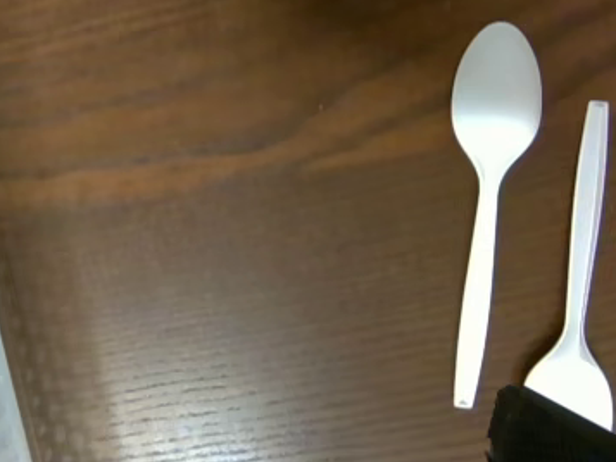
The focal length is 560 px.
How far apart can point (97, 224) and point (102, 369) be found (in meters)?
0.070

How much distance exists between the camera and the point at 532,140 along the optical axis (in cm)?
25.4

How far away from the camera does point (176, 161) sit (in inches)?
9.96

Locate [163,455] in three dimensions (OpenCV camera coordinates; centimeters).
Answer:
(-7.0, 10.8, 26.2)

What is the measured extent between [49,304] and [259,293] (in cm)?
10.2

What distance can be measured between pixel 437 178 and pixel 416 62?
0.051 meters

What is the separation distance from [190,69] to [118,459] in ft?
0.621

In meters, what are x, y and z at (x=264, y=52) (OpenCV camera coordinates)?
(-0.020, -0.080, 0.251)

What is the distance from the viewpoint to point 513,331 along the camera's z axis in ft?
0.862

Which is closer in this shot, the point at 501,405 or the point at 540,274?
the point at 501,405

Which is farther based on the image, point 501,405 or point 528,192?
point 528,192

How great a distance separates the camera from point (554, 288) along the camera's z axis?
10.31 inches

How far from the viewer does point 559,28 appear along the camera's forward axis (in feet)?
0.836

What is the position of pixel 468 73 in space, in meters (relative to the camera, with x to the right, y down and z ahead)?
(0.068, -0.068, 0.253)

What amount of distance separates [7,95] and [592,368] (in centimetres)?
28.9

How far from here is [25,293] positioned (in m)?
0.255

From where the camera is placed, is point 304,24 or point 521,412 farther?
point 304,24

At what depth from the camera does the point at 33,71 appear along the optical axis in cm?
24.8

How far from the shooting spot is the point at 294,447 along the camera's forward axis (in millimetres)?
263

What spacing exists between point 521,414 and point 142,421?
21.2 cm

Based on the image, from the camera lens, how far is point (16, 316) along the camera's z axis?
25.5 cm
